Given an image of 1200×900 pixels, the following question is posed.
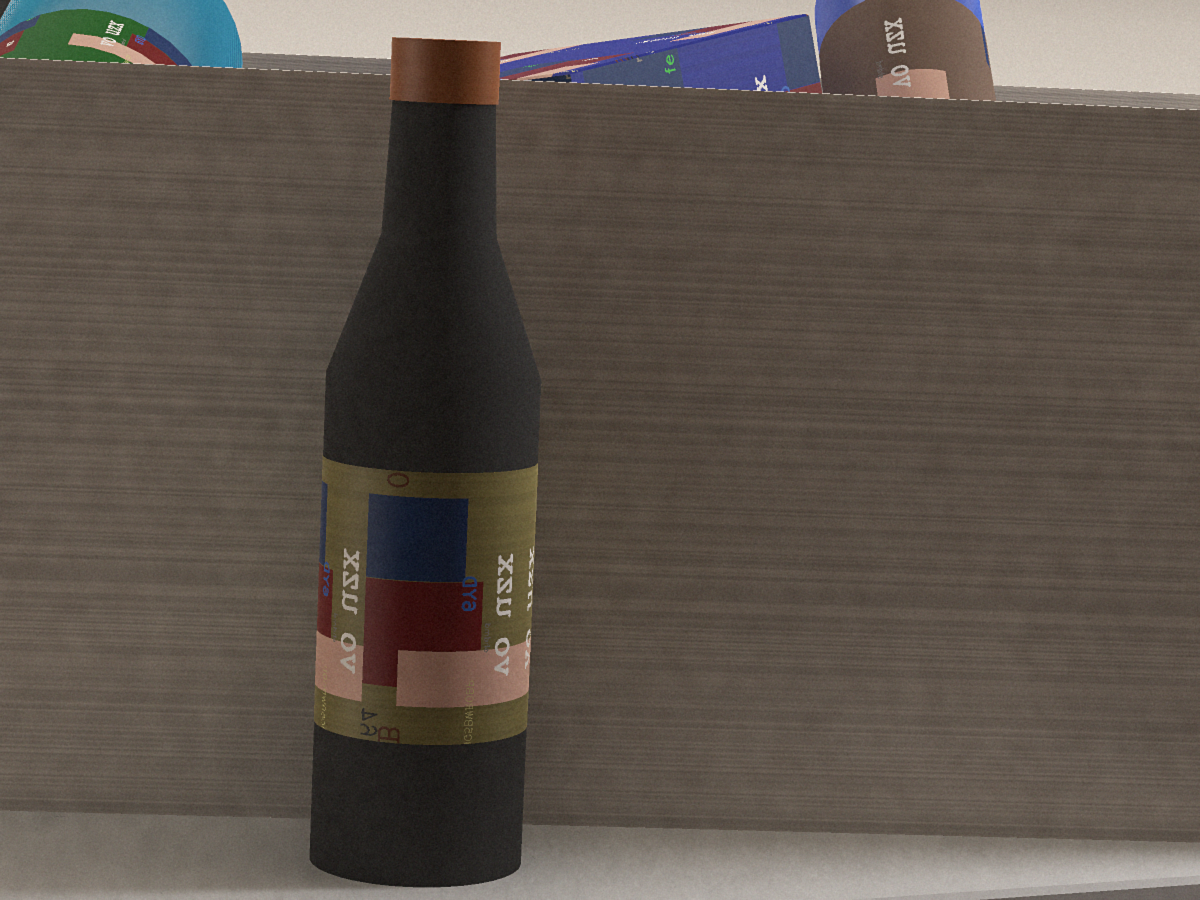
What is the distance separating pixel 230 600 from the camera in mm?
959

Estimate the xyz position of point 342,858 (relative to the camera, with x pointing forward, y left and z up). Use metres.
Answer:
(0.904, 0.071, -0.113)

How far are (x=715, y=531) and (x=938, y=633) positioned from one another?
0.243 feet

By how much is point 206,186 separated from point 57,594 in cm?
12.7

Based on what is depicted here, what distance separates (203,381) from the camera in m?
0.950

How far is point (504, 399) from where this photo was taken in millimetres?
889

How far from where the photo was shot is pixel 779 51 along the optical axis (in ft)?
3.613

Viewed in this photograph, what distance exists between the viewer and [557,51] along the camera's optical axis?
1167 mm

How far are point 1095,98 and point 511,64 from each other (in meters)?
0.321

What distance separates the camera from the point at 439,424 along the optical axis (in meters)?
0.882

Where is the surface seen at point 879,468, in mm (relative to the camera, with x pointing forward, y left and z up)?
(968, -83, -5)

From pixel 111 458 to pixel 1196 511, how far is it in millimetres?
321

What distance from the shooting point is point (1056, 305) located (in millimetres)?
965

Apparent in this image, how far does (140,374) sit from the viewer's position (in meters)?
0.949

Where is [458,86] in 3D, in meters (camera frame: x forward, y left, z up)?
(0.886, 0.038, 0.098)

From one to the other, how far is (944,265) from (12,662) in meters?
0.297

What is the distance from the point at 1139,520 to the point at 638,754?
16.5cm

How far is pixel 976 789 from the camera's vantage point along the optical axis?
982 mm
